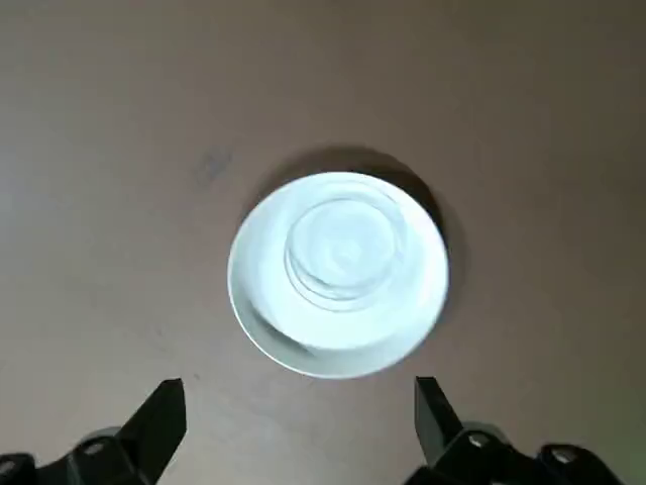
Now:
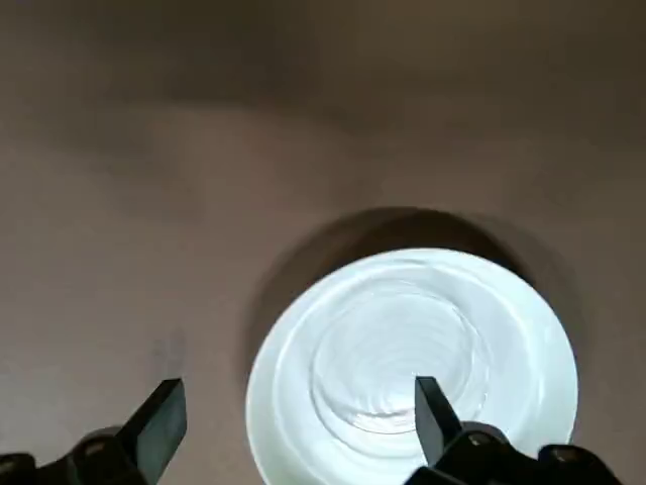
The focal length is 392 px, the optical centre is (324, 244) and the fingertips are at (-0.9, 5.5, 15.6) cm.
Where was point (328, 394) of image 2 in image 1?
[294, 250]
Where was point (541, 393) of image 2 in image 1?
[420, 303]
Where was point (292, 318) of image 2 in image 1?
[298, 186]
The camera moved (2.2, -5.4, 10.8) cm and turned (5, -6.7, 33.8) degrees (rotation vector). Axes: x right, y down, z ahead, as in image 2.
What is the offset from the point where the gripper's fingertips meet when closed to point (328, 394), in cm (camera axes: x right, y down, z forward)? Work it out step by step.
Match in image 1: (294, 250)
Lens distortion: small
With the camera's turn undone = (294, 250) rotated by (-5, 6.7, -33.8) degrees = (356, 285)
Parallax in y = 285 - 394 = -109 px
Pixels from centre = 285 - 244 = 41 px
Depth = (focal length * move down - pixels from centre * move ahead) / parallax = (392 * (-5.4) - 41 * 10.8) / (-109) = (-2116.8 - 442.8) / (-109) = -2559.6 / (-109) = 23.5 cm
Right of the camera = (x - centre x) * depth / focal length = (328 - 324) * 23.5 / 392 = 0.2 cm
Down from the camera = (y - centre y) * depth / focal length = (394 - 244) * 23.5 / 392 = 9.0 cm
Offset = (right, down, depth) - fingertips = (0.2, 9.0, 23.5) - (-0.9, 5.5, 15.6) = (1.1, 3.5, 7.9) cm
Would closing now pinch that exact spot? no
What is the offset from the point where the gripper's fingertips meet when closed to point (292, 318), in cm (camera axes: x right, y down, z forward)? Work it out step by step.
Match in image 1: (298, 186)
Lens distortion: small
With the camera's turn undone = (298, 186) rotated by (-5, 6.7, -33.8) degrees = (324, 230)
Parallax in y = 230 - 318 = -88 px
Pixels from centre = 230 - 244 = -14 px
Depth = (focal length * move down - pixels from centre * move ahead) / parallax = (392 * (-5.4) - (-14) * 10.8) / (-88) = (-2116.8 - (-151.2)) / (-88) = -1965.6 / (-88) = 22.3 cm
Right of the camera = (x - centre x) * depth / focal length = (292 - 324) * 22.3 / 392 = -1.8 cm
Down from the camera = (y - centre y) * depth / focal length = (318 - 244) * 22.3 / 392 = 4.2 cm
Offset = (right, down, depth) - fingertips = (-1.8, 4.2, 22.3) - (-0.9, 5.5, 15.6) = (-0.9, -1.3, 6.7) cm
Would closing now pinch that exact spot? no
